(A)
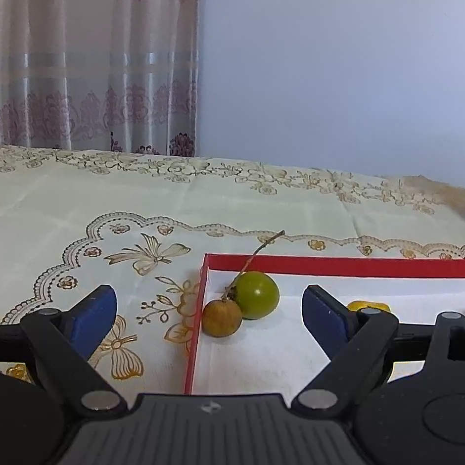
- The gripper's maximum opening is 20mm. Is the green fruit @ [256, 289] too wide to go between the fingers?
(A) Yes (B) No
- (A)
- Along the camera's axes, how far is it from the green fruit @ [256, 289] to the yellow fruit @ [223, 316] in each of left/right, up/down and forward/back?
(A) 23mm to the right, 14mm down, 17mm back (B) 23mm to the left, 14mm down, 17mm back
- (B)
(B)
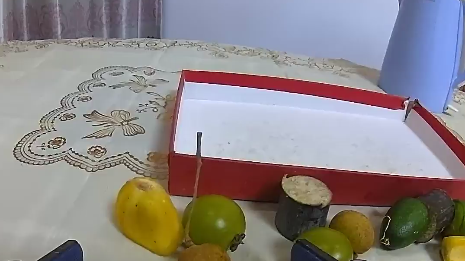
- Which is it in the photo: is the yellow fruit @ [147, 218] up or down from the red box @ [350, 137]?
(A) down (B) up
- (A)
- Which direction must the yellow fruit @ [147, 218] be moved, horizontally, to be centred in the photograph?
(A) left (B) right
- (B)
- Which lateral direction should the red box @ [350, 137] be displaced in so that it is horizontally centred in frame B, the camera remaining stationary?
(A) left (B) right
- (A)
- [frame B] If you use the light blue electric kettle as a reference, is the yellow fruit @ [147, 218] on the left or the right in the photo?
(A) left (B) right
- (A)
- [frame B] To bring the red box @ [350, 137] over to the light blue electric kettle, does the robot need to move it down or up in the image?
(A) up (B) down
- (A)
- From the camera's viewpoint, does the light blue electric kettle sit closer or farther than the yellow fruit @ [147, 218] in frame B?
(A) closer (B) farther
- (B)
